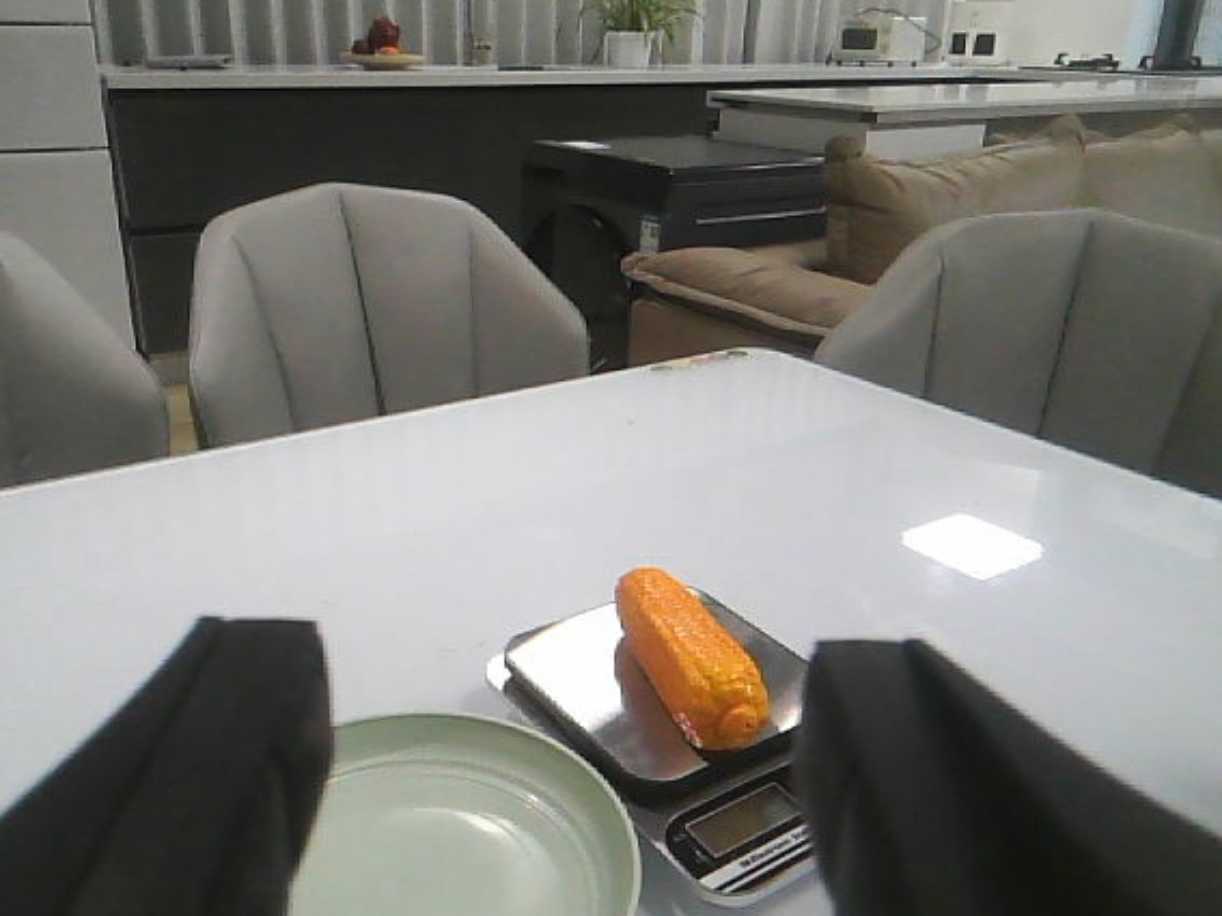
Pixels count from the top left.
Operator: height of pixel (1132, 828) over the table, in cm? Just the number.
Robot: 30.0
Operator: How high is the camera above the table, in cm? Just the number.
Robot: 35.2
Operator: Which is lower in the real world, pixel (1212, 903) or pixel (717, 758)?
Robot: pixel (717, 758)
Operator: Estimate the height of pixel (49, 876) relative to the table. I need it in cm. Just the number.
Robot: 29.7
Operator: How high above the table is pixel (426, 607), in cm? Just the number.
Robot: 0.0
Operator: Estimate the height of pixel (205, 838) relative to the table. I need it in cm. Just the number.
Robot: 29.5
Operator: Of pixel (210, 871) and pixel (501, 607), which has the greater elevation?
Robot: pixel (210, 871)
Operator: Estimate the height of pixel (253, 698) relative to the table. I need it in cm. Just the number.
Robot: 29.4
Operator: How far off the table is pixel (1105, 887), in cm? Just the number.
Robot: 29.9
